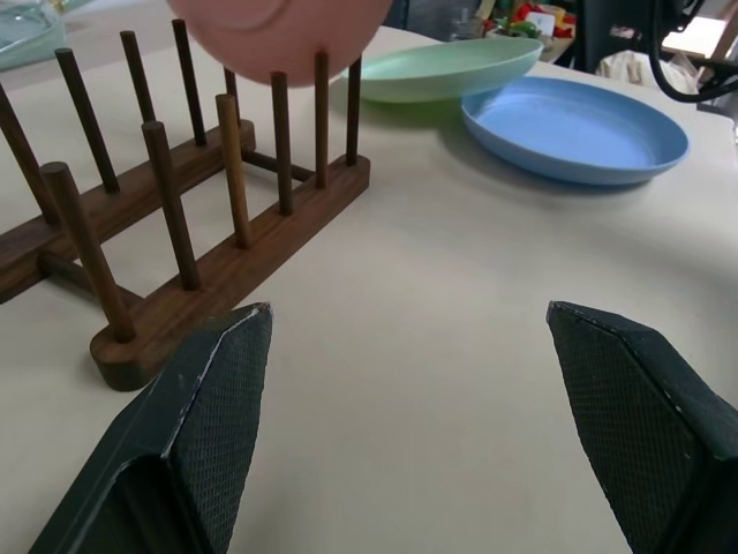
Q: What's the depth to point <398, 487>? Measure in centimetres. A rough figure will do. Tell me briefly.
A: The camera is 16 cm from point <398, 487>.
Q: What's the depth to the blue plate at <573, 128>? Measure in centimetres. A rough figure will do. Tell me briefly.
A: The camera is 42 cm from the blue plate at <573, 128>.
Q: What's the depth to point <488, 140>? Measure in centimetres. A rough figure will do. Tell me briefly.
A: The camera is 36 cm from point <488, 140>.
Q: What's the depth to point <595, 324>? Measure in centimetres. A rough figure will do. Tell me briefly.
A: The camera is 8 cm from point <595, 324>.
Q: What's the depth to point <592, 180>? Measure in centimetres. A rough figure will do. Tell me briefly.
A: The camera is 34 cm from point <592, 180>.
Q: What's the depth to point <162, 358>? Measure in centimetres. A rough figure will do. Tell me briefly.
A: The camera is 19 cm from point <162, 358>.
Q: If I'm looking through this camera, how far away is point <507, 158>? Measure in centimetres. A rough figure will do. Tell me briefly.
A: Around 35 cm.
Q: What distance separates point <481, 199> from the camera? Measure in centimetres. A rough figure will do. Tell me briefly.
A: Around 32 cm.
